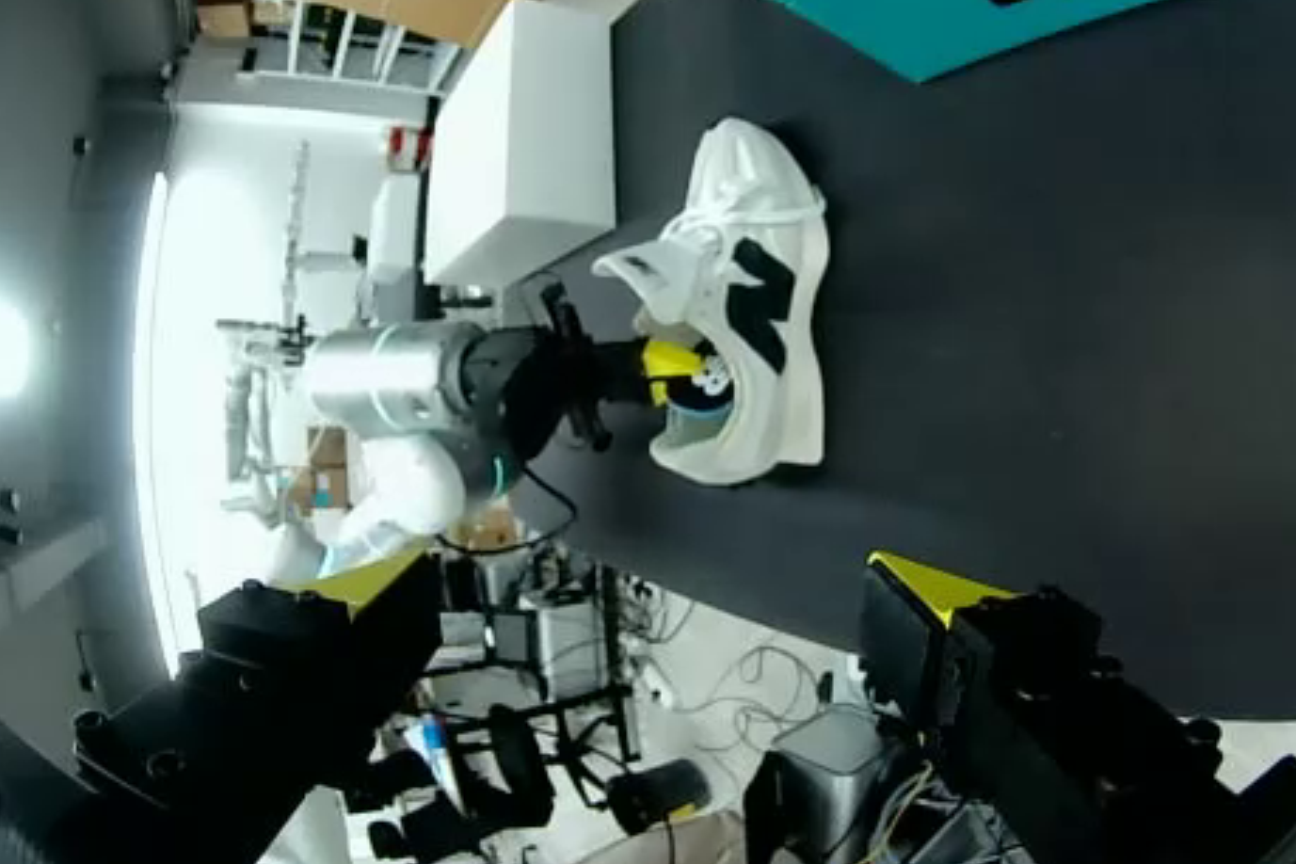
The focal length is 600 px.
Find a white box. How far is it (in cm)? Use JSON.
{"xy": [520, 159], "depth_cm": 62.5}
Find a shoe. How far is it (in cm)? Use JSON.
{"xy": [735, 272], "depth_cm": 41.7}
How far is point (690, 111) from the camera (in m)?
0.582
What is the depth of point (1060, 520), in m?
0.279
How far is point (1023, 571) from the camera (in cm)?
29.5
